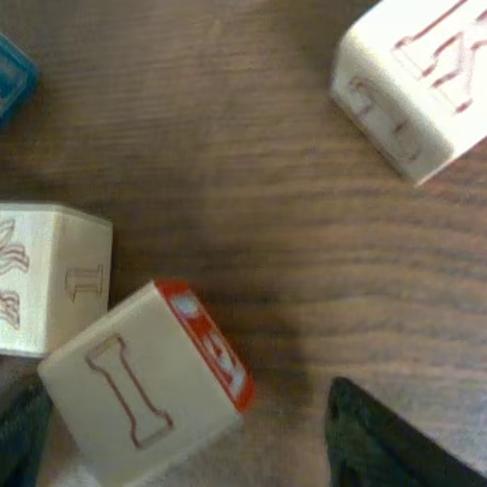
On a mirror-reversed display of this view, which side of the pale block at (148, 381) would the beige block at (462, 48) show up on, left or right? left
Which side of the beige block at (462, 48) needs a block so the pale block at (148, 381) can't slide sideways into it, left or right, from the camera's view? left
